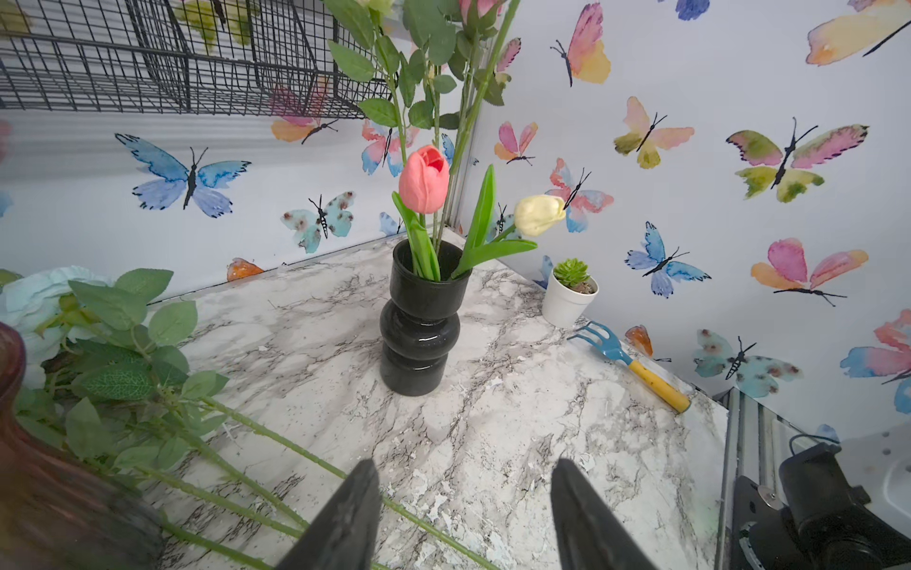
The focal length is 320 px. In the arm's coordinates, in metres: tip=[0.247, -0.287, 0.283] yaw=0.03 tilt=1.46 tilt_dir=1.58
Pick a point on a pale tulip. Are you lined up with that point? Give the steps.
Pale tulip: at (538, 214)
Going straight down, the gripper lands: below the picture
Offset right in the picture ≈ 0.064 m
Offset up in the picture ≈ 0.200 m
Picture right, in the arm's axes = (cos(yaw), sin(yaw)) = (cos(0.03), sin(0.03)) = (1.000, 0.030)
Picture up, in the arm's axes = (-sin(yaw), cos(yaw)) = (-0.030, 1.000)
Move = offset right × picture right + offset up × picture up = 0.064 × (1.000, 0.030) + 0.200 × (-0.030, 1.000) = (0.058, 0.202) m
Target = tip + move = (0.247, -0.287) + (0.058, 0.202) = (0.305, -0.085) m
Distance to move = √(0.058² + 0.202²) = 0.210 m
Lined up (within 0.02 m)? 0.210 ≥ 0.02, so no
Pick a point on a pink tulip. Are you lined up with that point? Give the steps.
Pink tulip: at (424, 179)
Going straight down, the gripper lands: below the picture
Offset right in the picture ≈ -0.030 m
Offset up in the picture ≈ 0.159 m
Picture right, in the arm's axes = (cos(yaw), sin(yaw)) = (cos(0.03), sin(0.03)) = (1.000, 0.030)
Picture up, in the arm's axes = (-sin(yaw), cos(yaw)) = (-0.030, 1.000)
Move = offset right × picture right + offset up × picture up = -0.030 × (1.000, 0.030) + 0.159 × (-0.030, 1.000) = (-0.035, 0.158) m
Target = tip + move = (0.247, -0.287) + (-0.035, 0.158) = (0.212, -0.129) m
Distance to move = √((-0.035)² + 0.158²) = 0.162 m
Lined up (within 0.02 m)? 0.162 ≥ 0.02, so no
